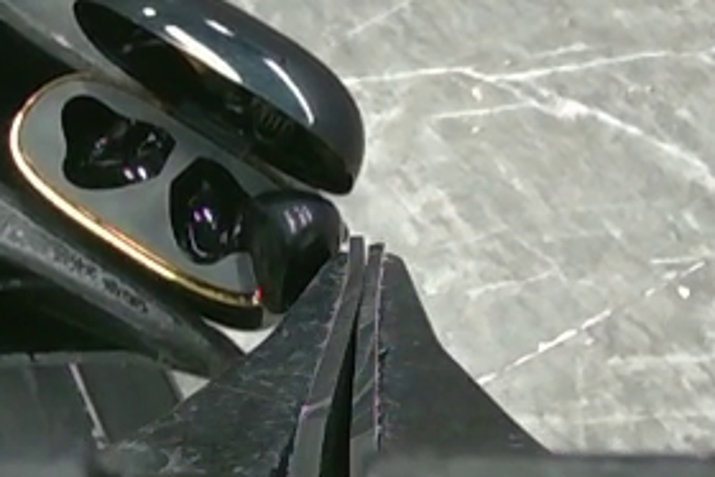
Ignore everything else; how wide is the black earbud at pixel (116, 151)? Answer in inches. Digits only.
0.7
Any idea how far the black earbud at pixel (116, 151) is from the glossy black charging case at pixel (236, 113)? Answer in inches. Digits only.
0.9
